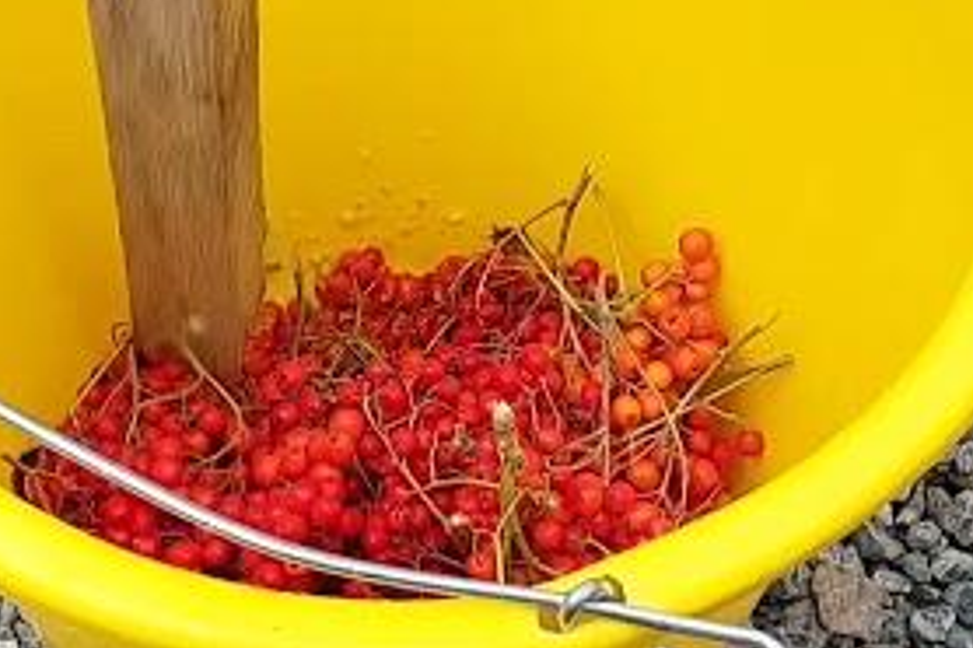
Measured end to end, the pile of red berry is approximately twenty centimetres.
